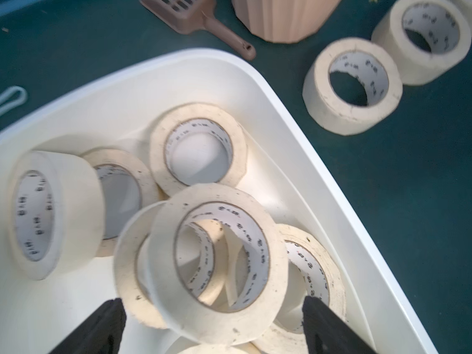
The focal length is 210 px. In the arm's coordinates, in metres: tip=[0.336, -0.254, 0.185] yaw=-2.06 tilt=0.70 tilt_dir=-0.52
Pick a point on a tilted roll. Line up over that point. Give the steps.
Tilted roll: pixel (217, 264)
Spot straight below the gripper: (211, 255)
Offset right in the image ~ 0.006 m
Offset up in the image ~ -0.008 m
Image right, in the arm's axes = (cos(yaw), sin(yaw)) = (cos(-2.06), sin(-2.06)) = (-0.470, -0.883)
Image up, in the arm's axes = (-sin(yaw), cos(yaw)) = (0.883, -0.470)
Move = offset right * image right + offset up * image up = 0.006 * (-0.470, -0.883) + (-0.008) * (0.883, -0.470) = (-0.010, -0.002) m
New position = tip + move = (0.336, -0.254) + (-0.010, -0.002) = (0.326, -0.256) m
Distance to move = sqrt((-0.010)**2 + (-0.002)**2) = 0.010 m
Lined up to begin with (within 0.02 m)? 0.010 < 0.02, so yes
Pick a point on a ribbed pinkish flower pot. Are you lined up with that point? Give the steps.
Ribbed pinkish flower pot: pixel (281, 8)
Spot straight below the gripper: (211, 255)
Offset right in the image ~ 0.085 m
Offset up in the image ~ 0.271 m
Image right, in the arm's axes = (cos(yaw), sin(yaw)) = (cos(-2.06), sin(-2.06)) = (-0.470, -0.883)
Image up, in the arm's axes = (-sin(yaw), cos(yaw)) = (0.883, -0.470)
Move = offset right * image right + offset up * image up = 0.085 * (-0.470, -0.883) + 0.271 * (0.883, -0.470) = (0.199, -0.202) m
New position = tip + move = (0.336, -0.254) + (0.199, -0.202) = (0.535, -0.456) m
Distance to move = sqrt(0.199**2 + (-0.202)**2) = 0.284 m
Lined up (within 0.02 m)? 0.284 >= 0.02, so no
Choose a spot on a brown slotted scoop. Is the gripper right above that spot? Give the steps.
Brown slotted scoop: pixel (190, 5)
Spot straight below the gripper: (211, 255)
Offset right in the image ~ -0.031 m
Offset up in the image ~ 0.315 m
Image right, in the arm's axes = (cos(yaw), sin(yaw)) = (cos(-2.06), sin(-2.06)) = (-0.470, -0.883)
Image up, in the arm's axes = (-sin(yaw), cos(yaw)) = (0.883, -0.470)
Move = offset right * image right + offset up * image up = -0.031 * (-0.470, -0.883) + 0.315 * (0.883, -0.470) = (0.293, -0.121) m
New position = tip + move = (0.336, -0.254) + (0.293, -0.121) = (0.629, -0.375) m
Distance to move = sqrt(0.293**2 + (-0.121)**2) = 0.317 m
Lined up (within 0.02 m)? 0.317 >= 0.02, so no
